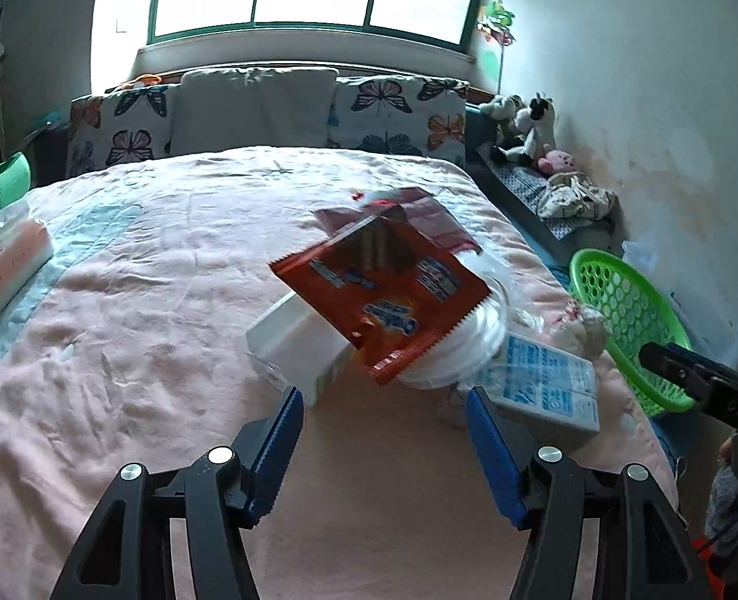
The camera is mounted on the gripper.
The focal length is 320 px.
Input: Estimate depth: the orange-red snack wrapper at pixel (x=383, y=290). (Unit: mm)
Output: Estimated at 190 mm.
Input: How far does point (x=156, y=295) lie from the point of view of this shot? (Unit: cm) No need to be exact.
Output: Point (x=156, y=295) sits about 24 cm away.
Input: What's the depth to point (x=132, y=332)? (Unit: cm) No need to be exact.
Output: The camera is 21 cm from point (x=132, y=332).
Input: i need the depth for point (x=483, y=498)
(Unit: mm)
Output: 160 mm.
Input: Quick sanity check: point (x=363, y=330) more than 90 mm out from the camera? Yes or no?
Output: Yes
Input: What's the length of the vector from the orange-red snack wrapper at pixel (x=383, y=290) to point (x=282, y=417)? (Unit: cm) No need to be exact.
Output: Around 11 cm.
